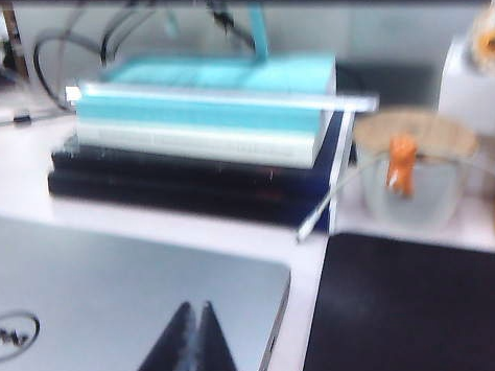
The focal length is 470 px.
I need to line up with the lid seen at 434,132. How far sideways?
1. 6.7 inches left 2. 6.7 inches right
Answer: 2
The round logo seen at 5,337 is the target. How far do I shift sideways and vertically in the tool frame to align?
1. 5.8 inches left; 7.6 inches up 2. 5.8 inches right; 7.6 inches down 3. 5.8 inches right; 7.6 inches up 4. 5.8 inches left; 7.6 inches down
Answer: 4
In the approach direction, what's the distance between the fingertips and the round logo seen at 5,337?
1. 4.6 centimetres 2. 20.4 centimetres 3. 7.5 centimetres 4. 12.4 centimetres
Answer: 4
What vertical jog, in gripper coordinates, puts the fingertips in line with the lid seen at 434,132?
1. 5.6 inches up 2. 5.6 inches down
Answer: 2
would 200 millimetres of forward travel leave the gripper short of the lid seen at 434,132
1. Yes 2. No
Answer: 1
